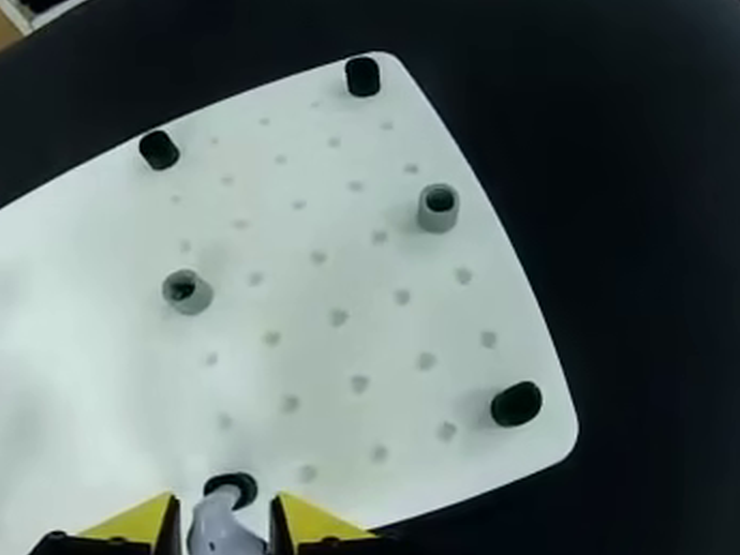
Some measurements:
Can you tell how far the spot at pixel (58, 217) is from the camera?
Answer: Around 14.9 centimetres
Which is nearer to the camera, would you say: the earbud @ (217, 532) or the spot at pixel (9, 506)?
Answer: The earbud @ (217, 532)
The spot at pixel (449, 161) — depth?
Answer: Around 15.1 centimetres
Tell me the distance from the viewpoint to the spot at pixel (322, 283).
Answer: Around 13.5 centimetres
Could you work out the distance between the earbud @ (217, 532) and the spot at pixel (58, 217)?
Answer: Around 14.2 centimetres
